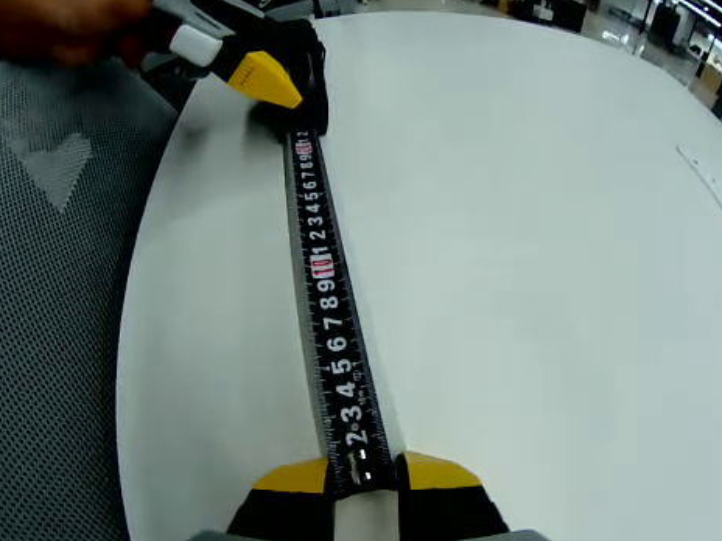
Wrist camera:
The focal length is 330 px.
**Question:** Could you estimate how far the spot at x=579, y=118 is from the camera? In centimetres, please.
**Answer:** 26 cm

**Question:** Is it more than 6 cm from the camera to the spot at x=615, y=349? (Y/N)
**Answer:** Y

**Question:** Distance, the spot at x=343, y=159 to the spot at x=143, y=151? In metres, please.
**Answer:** 0.20 m

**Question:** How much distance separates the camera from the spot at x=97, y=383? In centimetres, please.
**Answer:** 14 cm

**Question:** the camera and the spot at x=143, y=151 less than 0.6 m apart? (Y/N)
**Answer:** Y

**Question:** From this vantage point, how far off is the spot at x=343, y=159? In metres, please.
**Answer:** 0.22 m

